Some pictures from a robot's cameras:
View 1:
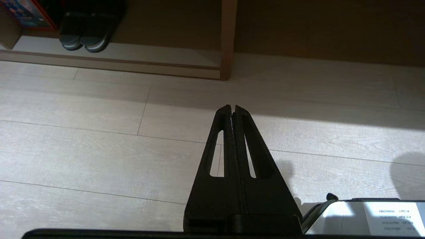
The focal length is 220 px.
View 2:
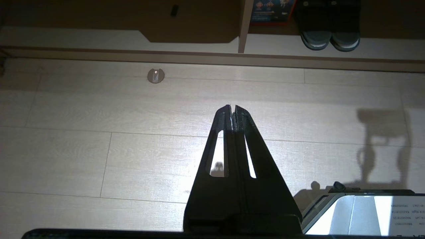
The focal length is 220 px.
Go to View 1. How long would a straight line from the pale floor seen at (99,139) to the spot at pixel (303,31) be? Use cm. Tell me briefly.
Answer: 88.9 cm
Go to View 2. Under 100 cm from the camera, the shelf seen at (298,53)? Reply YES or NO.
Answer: YES
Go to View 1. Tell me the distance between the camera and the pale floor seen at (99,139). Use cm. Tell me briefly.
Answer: Roughly 73.1 cm.
